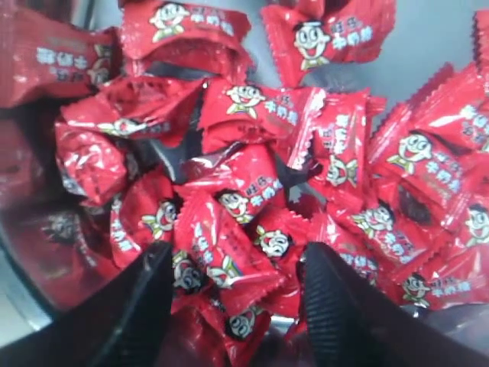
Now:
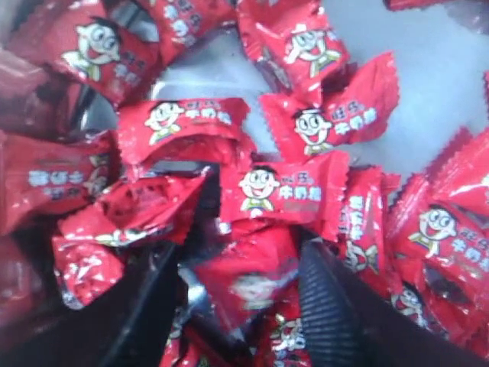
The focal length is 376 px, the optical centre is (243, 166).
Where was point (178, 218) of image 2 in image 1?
[174, 121]
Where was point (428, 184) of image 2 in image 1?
[410, 113]
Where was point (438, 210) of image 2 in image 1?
[418, 135]
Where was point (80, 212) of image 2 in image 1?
[82, 100]
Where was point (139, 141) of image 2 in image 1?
[142, 37]
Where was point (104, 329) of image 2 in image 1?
on the gripper
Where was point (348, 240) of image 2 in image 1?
[332, 154]
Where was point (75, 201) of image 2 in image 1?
[78, 87]
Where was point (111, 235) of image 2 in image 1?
[113, 124]
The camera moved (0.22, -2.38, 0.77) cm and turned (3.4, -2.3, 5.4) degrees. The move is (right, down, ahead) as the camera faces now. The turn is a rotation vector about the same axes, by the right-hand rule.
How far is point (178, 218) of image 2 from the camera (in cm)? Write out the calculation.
Match in image 1: (174, 121)
Lens distortion: small
With the camera's turn undone = (174, 121) rotated by (-3.4, 2.3, -5.4) degrees = (187, 150)
Shift in y = 150 - 218 = -68 px
Pixels from centre = 150 - 166 = -16 px
Depth = (focal length * move down - pixels from centre * move ahead) / shift = (376 * (-2.38) - (-16) * 0.77) / (-68) = (-894.88 - (-12.32)) / (-68) = -882.56 / (-68) = 13.0 cm
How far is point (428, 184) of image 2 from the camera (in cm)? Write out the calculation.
Match in image 1: (410, 113)
Lens distortion: small
With the camera's turn undone = (410, 113) rotated by (-3.4, 2.3, -5.4) degrees = (422, 118)
Shift in y = 118 - 184 = -66 px
Pixels from centre = 118 - 166 = -48 px
Depth = (focal length * move down - pixels from centre * move ahead) / shift = (376 * (-2.38) - (-48) * 0.77) / (-66) = (-894.88 - (-36.96)) / (-66) = -857.92 / (-66) = 13.0 cm
